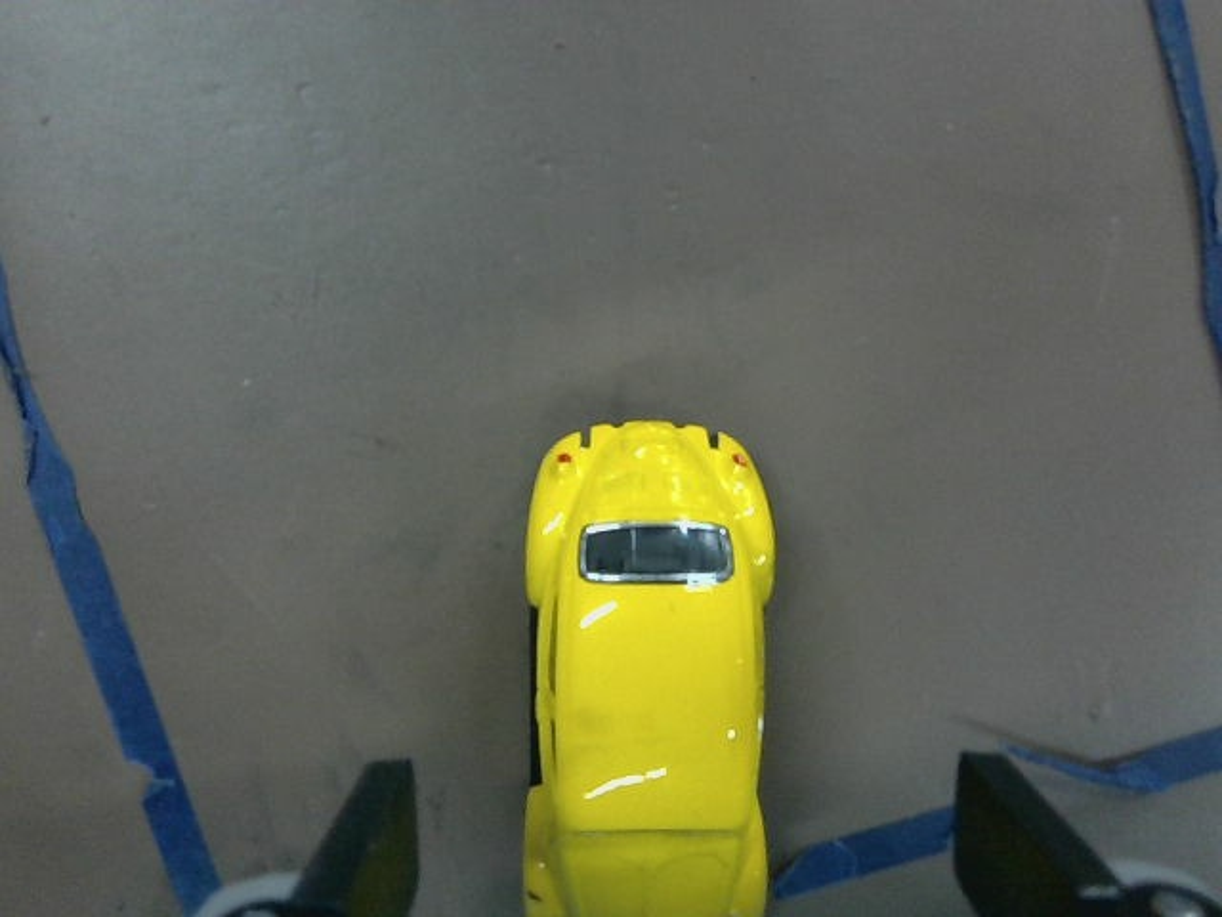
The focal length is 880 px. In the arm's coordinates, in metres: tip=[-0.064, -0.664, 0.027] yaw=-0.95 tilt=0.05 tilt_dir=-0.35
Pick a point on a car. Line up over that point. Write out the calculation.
Car: at (652, 539)
Going straight down, the gripper lands at: (682, 784)
Offset right in the picture ≈ -0.006 m
Offset up in the picture ≈ 0.045 m
Picture right, in the arm's axes = (cos(yaw), sin(yaw)) = (cos(-0.95), sin(-0.95)) = (0.582, -0.813)
Picture up, in the arm's axes = (-sin(yaw), cos(yaw)) = (0.813, 0.582)
Move = offset right * picture right + offset up * picture up = -0.006 * (0.582, -0.813) + 0.045 * (0.813, 0.582) = (0.033, 0.031) m
Target = tip + move = (-0.064, -0.664) + (0.033, 0.031) = (-0.031, -0.633) m
Length of the move = sqrt(0.033^2 + 0.031^2) = 0.045 m
Lined up to begin with (within 0.02 m)? 0.045 >= 0.02, so no
